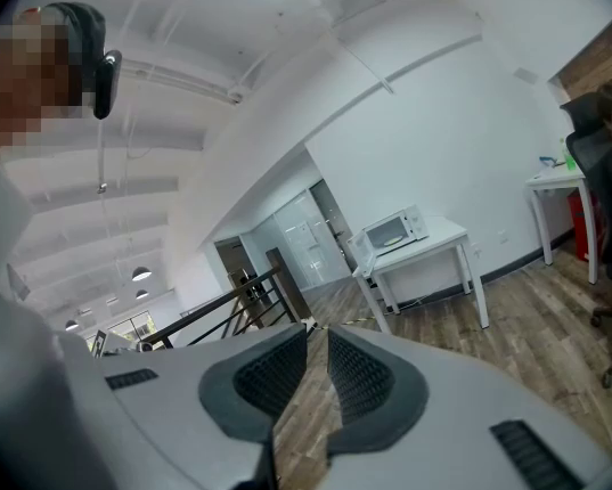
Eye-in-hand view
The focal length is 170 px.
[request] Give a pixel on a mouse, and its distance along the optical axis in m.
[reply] This photo doesn't show any mouse.
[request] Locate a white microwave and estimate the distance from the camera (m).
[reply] 394,228, 1.2 meters
